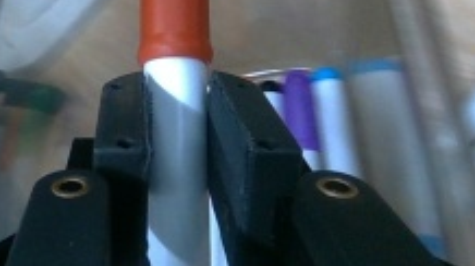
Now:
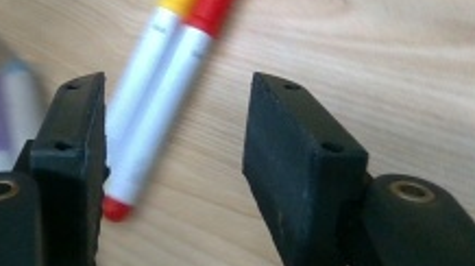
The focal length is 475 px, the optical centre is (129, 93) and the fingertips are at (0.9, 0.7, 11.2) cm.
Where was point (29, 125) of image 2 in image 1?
[342, 128]
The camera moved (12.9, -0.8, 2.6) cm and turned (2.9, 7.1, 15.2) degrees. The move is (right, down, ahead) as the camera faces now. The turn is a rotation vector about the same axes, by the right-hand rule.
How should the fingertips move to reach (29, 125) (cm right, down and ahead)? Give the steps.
In image 1: (342, 128)
Lens distortion: small
Corrected for the turn = (342, 128) rotated by (-2.9, -7.1, -15.2) degrees = (280, 103)
Shift in x = 280 − 29 = 251 px
Pixels from centre = 280 − 129 = 151 px
Depth = (focal length × move right − pixels from centre × move ahead) / shift = (475 × 12.9 − 151 × 2.6) / 251 = (6127.5 − 392.6) / 251 = 5734.9 / 251 = 22.8 cm
Right of the camera = (x − centre x) × depth / focal length = (29 − 129) × 22.8 / 475 = -4.8 cm
Down from the camera = (y − centre y) × depth / focal length = (125 − 93) × 22.8 / 475 = 1.5 cm
Offset = (right, down, depth) − fingertips = (-4.8, 1.5, 22.8) − (0.9, 0.7, 11.2) = (-5.7, 0.8, 11.6) cm
Would the fingertips close on that exact spot? no
